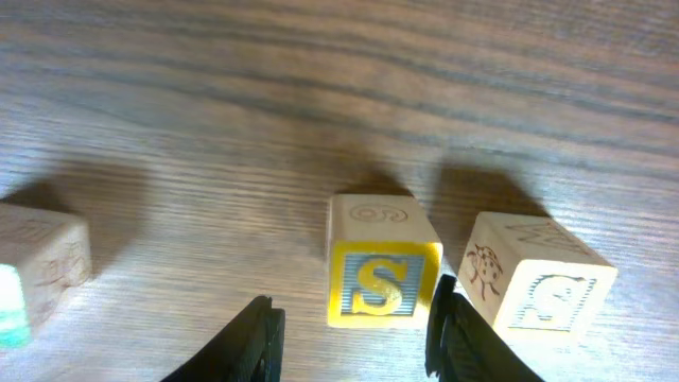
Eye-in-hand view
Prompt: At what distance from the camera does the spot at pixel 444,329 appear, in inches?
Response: 3.3 in.

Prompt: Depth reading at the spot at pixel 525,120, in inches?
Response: 4.4 in.

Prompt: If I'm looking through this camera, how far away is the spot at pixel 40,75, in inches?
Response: 4.0 in.

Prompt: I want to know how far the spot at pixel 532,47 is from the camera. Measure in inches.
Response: 4.1 in.

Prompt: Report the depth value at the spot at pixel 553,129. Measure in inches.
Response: 4.5 in.

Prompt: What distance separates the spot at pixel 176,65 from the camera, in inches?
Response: 4.0 in.

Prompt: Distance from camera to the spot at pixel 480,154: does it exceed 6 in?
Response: No.

